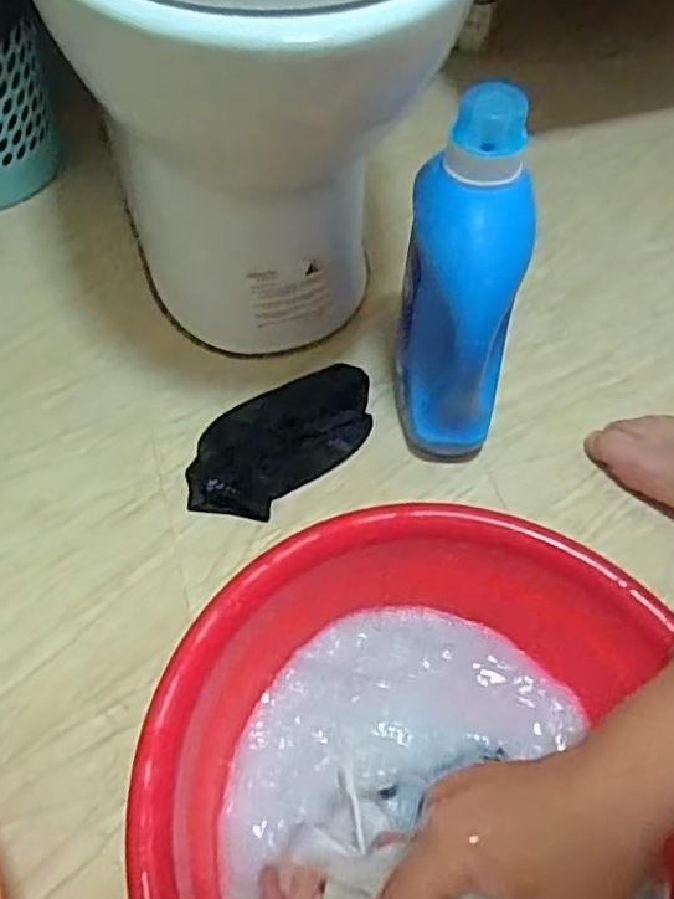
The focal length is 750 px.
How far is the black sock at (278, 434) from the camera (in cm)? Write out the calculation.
Opposite edges: (188, 510), (368, 375)
True size: about 21.7 cm
Size in pixels = sqrt((368 - 188)^2 + (510 - 375)^2) = 225 px
Distance from the camera = focal length * true size / size in pixels = 750 * 21.7 / 225 = 72.3 cm
